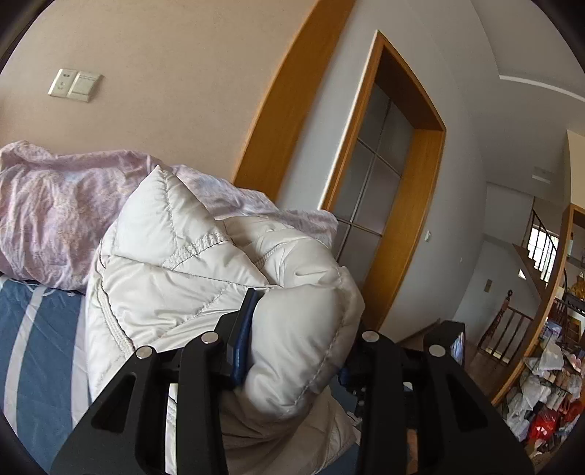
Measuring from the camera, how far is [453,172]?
161.8 cm

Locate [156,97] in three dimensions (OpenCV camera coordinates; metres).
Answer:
(-0.365, -0.379, 0.437)

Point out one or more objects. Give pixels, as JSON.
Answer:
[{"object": "blue striped bedsheet", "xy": [40, 347]}, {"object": "wood-framed glass door", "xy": [383, 205]}, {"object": "cream quilted puffer jacket", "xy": [204, 278]}]

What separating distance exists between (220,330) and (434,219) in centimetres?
191.7

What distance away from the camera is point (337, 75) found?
70.1 centimetres

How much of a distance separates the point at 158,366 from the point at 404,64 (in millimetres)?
1466

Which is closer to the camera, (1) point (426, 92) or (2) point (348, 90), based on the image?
(2) point (348, 90)

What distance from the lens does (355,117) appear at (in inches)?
31.24

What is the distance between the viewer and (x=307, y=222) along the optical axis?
0.70 meters

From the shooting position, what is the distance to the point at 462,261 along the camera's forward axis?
2.73 meters

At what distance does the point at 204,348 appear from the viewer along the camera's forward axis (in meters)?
0.07

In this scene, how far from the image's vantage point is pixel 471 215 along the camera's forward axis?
8.004 feet

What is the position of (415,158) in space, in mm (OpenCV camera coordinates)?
(974, -624, 1498)

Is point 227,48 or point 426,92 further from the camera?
point 426,92

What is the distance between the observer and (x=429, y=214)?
147.1 cm

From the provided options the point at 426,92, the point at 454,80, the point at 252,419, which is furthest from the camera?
the point at 454,80

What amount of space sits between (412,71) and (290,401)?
1573 millimetres

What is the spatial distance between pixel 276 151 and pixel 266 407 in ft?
2.28
